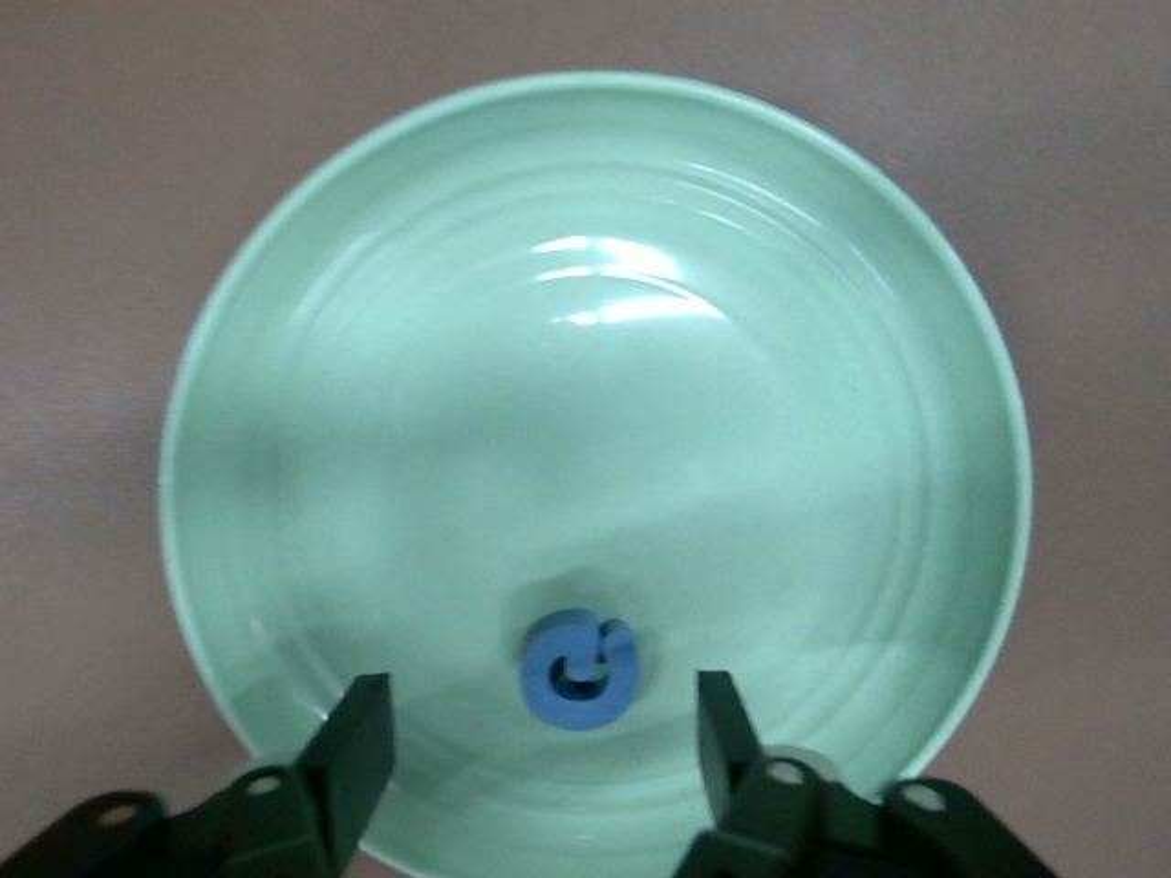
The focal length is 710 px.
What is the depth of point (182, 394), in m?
0.153
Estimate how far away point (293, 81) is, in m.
0.166
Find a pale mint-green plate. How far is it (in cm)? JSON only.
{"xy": [604, 342], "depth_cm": 17.3}
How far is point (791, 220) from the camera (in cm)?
16.0
